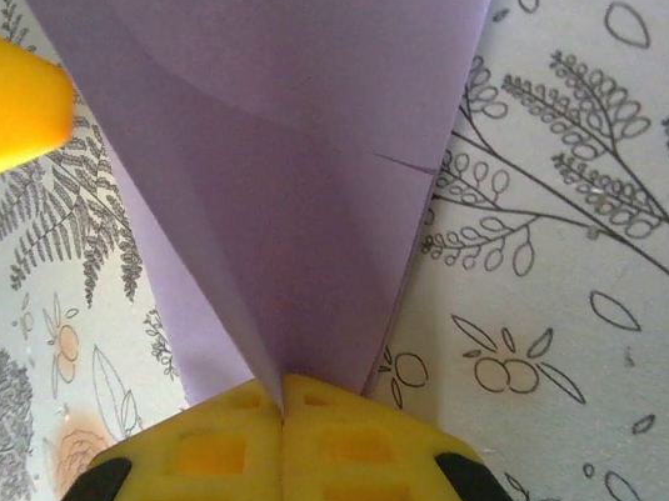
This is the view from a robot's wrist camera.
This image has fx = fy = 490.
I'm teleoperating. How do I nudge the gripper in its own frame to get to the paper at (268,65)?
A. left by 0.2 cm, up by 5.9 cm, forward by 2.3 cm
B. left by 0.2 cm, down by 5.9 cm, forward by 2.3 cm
A
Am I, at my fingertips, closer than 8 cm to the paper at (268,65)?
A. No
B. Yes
B
